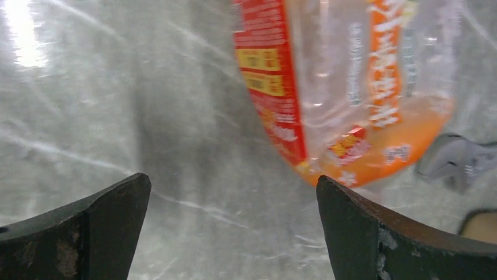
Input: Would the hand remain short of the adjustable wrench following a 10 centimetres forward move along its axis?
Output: no
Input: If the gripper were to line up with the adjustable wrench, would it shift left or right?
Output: right
